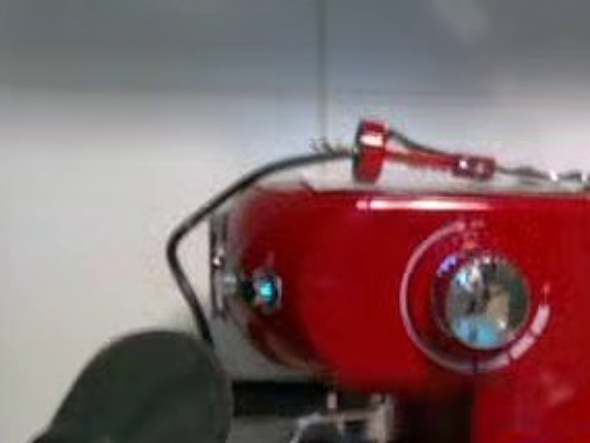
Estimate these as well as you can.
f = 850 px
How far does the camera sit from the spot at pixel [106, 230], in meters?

0.595

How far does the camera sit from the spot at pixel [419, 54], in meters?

0.602

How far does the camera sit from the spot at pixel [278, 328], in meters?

0.397

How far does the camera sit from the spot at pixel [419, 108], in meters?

0.606

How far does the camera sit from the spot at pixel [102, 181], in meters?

0.593

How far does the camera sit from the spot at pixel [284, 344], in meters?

0.401

